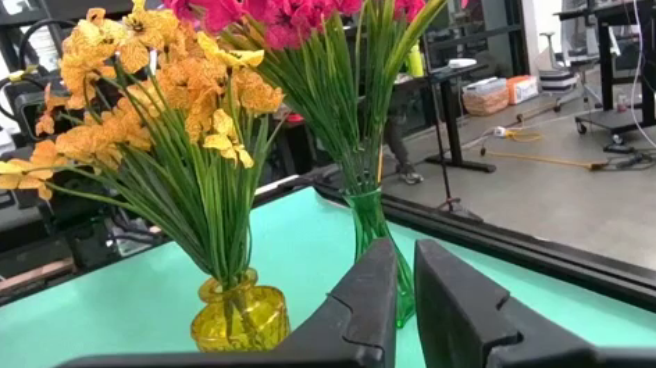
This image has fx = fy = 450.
Estimate the camera's range to the yellow vase located at <239, 315>. Answer in meters. Just the number. 0.336
If you stretched a string from the surface at <92, 288> straight to the yellow vase located at <239, 315>, how long would it be? Answer in meters. Just the number. 0.414
The surface at <230, 113> from the surface at <592, 93>, distance? Answer in meters. Just the number. 3.928
